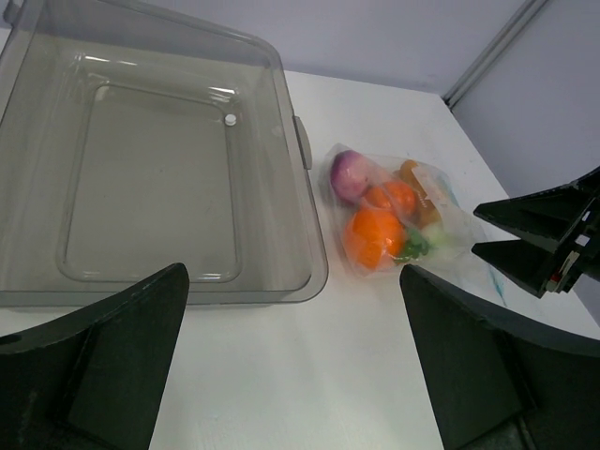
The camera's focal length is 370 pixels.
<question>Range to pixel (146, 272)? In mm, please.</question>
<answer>Approximately 380mm.</answer>
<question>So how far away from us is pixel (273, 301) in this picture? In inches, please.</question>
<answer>Approximately 12.7in.</answer>
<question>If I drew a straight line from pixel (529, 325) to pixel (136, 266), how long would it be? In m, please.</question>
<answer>Approximately 0.370m.</answer>
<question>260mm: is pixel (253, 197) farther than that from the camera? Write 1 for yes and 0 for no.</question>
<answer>1</answer>
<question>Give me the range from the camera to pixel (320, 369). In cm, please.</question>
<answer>Approximately 39.4cm.</answer>
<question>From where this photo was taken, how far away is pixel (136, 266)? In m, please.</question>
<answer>Approximately 0.379m.</answer>
